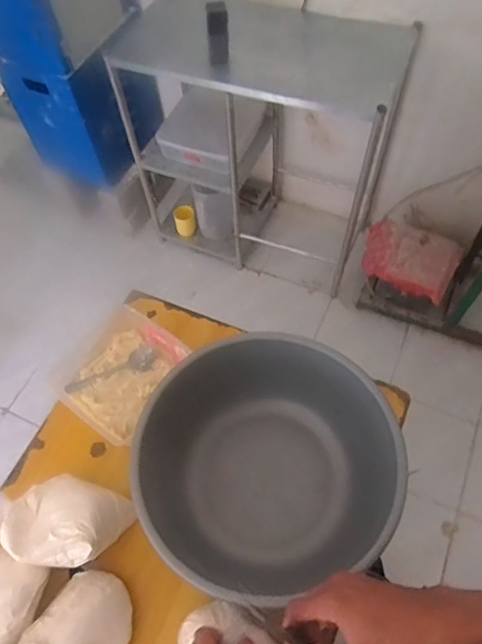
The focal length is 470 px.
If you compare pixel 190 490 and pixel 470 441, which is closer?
pixel 190 490

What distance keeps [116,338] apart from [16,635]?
479 mm

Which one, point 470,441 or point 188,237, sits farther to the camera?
point 188,237

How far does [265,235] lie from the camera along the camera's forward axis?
2.052m

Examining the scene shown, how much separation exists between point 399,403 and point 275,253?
3.491ft

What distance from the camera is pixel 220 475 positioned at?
77.3cm

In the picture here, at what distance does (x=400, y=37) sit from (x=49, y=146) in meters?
1.188

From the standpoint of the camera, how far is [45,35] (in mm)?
1327

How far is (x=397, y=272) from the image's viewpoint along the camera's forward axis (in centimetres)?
157.7

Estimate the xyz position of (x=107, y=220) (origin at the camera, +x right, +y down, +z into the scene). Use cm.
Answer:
(-53.0, -40.0, 187.9)

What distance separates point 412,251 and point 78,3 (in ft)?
4.165

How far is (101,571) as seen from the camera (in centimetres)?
69.5

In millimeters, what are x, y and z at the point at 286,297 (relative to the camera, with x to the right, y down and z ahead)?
(177, -95, 1862)

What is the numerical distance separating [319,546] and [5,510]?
0.493 metres

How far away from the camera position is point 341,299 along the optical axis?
1796 mm

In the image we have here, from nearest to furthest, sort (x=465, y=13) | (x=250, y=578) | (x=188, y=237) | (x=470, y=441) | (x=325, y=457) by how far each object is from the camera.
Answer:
(x=250, y=578)
(x=325, y=457)
(x=465, y=13)
(x=470, y=441)
(x=188, y=237)

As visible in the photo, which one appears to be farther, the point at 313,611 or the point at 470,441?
the point at 470,441

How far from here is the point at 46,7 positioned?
49.45 inches

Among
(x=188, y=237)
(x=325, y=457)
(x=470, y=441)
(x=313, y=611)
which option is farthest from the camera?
(x=188, y=237)

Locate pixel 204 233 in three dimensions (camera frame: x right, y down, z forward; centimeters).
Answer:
(-14.7, -34.9, 189.0)

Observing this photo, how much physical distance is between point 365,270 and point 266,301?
1.299 ft

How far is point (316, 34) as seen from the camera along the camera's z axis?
140.6cm

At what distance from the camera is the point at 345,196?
1.885m
